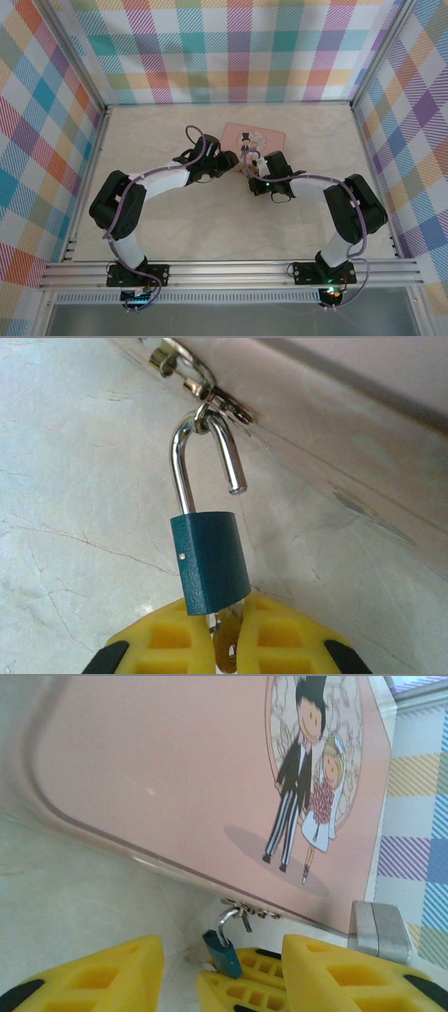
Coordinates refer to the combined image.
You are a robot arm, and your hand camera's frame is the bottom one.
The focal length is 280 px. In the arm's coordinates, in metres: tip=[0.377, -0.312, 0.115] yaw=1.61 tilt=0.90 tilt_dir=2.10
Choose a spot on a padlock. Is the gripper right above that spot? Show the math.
Padlock: at (224, 952)
Going straight down, the gripper lands at: (99, 899)
Offset right in the image ≈ 0.049 m
Offset up in the image ≈ -0.033 m
Image right, in the arm's axes = (cos(yaw), sin(yaw)) = (cos(1.61), sin(1.61)) = (-0.039, 0.999)
Image up, in the arm's axes = (-sin(yaw), cos(yaw)) = (-0.999, -0.039)
Move = offset right × image right + offset up × image up = 0.049 × (-0.039, 0.999) + (-0.033) × (-0.999, -0.039) = (0.031, 0.050) m
Target = tip + move = (0.377, -0.312) + (0.031, 0.050) = (0.408, -0.262) m
Distance to move = √(0.031² + 0.050²) = 0.059 m
Lined up (within 0.02 m)? 0.059 ≥ 0.02, so no
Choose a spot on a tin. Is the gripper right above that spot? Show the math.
Tin: at (175, 781)
Going straight down, the gripper lands at: (99, 899)
Offset right in the image ≈ -0.014 m (measured in the arm's xy plane; from this camera angle, the point appears right of the landing spot)
Offset up in the image ≈ 0.056 m
Image right, in the arm's axes = (cos(yaw), sin(yaw)) = (cos(1.61), sin(1.61)) = (-0.039, 0.999)
Image up, in the arm's axes = (-sin(yaw), cos(yaw)) = (-0.999, -0.039)
Move = offset right × image right + offset up × image up = -0.014 × (-0.039, 0.999) + 0.056 × (-0.999, -0.039) = (-0.055, -0.016) m
Target = tip + move = (0.377, -0.312) + (-0.055, -0.016) = (0.322, -0.328) m
Distance to move = √((-0.055)² + (-0.016)²) = 0.057 m
Lined up (within 0.02 m)? 0.057 ≥ 0.02, so no
